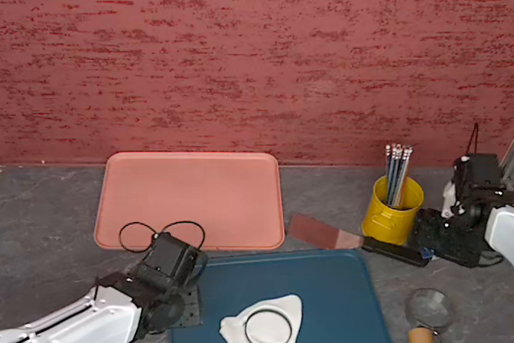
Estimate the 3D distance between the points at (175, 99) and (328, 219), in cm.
39.9
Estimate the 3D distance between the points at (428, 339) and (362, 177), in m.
0.409
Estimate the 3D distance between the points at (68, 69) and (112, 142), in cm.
20.3
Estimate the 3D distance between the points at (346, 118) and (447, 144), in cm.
24.4
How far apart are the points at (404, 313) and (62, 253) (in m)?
0.658
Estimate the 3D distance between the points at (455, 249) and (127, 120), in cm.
69.4
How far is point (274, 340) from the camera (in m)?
0.957
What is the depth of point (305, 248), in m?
1.102
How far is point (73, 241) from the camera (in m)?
1.107
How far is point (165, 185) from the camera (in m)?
1.189
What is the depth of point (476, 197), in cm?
73.7
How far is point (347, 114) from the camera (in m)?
1.159
